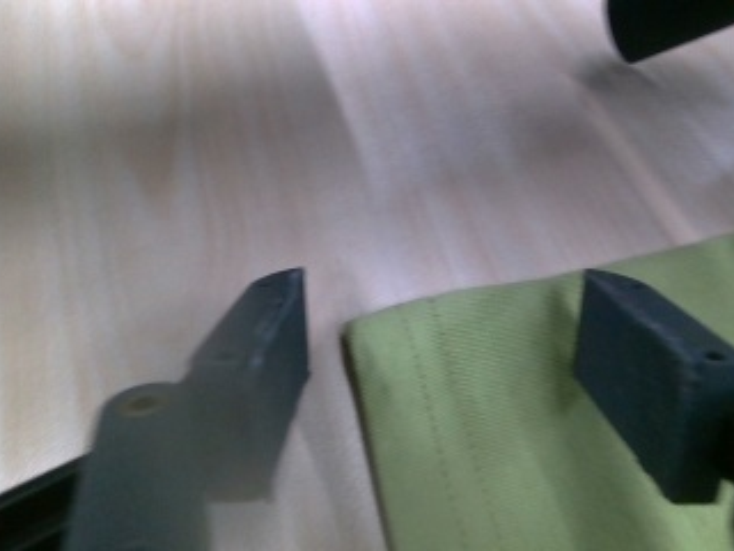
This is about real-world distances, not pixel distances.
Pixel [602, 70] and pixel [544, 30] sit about 25mm from each other.
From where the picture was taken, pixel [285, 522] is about 95mm away.
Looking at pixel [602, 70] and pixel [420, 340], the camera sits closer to pixel [420, 340].
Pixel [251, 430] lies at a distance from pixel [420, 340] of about 53mm.
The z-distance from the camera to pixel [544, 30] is 162mm.
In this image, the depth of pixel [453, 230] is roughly 125mm.
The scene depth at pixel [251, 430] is 64mm.
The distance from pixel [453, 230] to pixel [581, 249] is 32mm.
